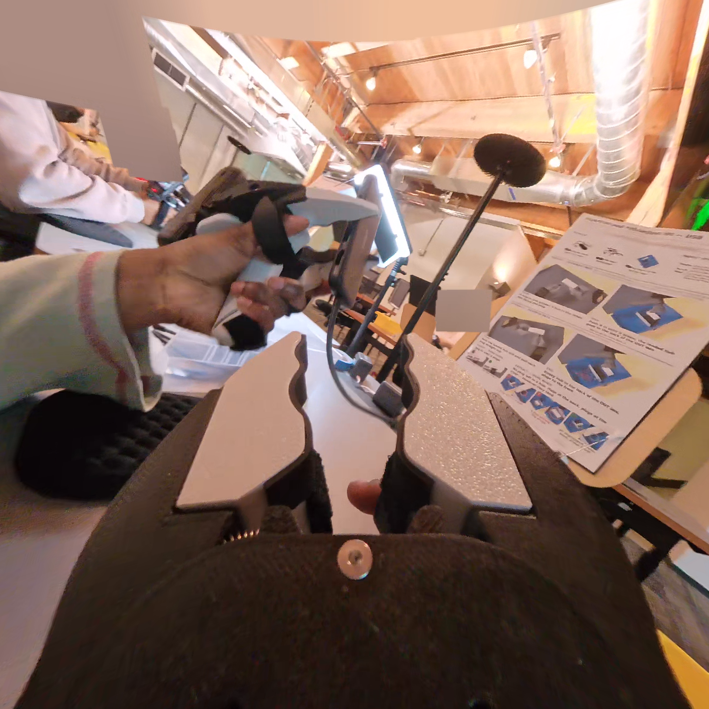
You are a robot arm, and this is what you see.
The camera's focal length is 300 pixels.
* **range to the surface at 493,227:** 4944mm
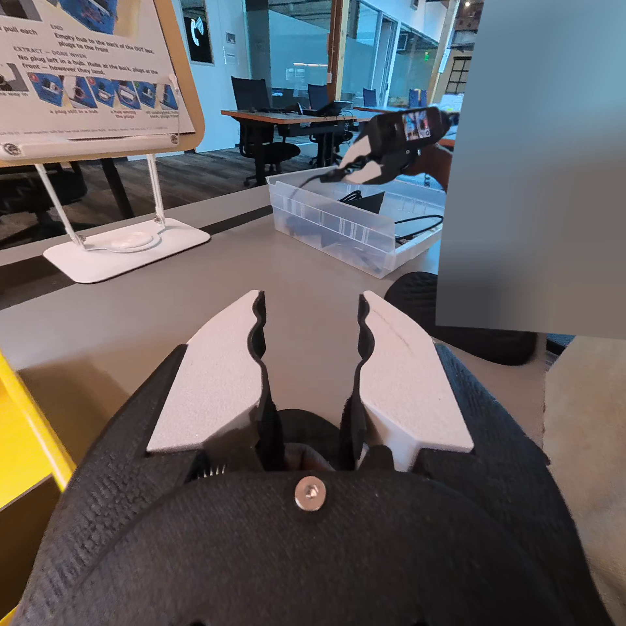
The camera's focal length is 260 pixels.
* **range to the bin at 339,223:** 426mm
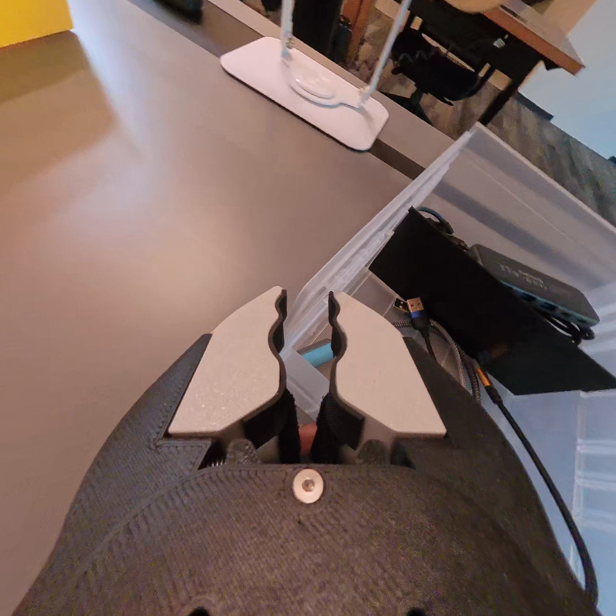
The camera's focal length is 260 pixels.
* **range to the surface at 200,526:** 45mm
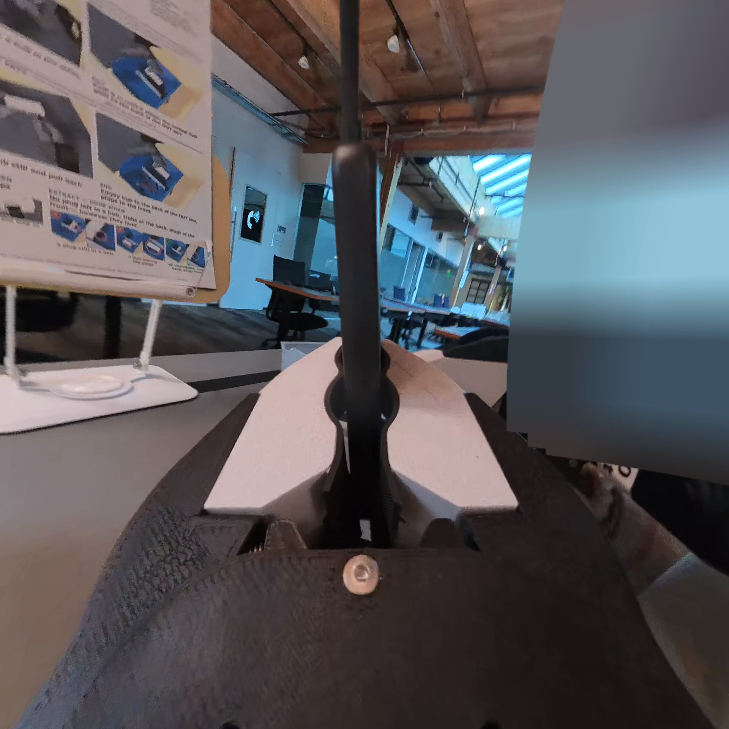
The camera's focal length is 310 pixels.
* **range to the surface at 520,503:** 64mm
